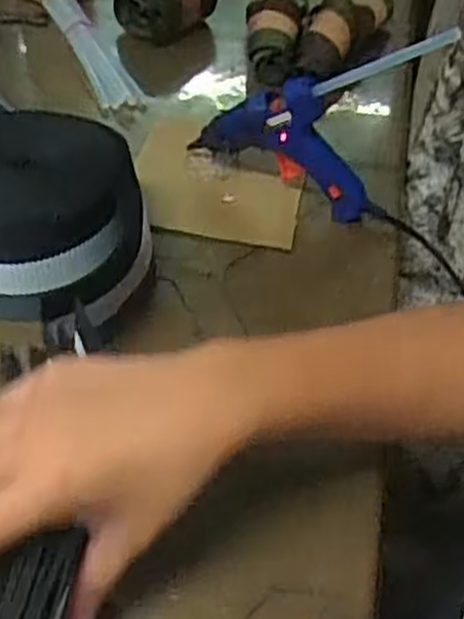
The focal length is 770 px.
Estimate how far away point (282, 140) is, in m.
0.549
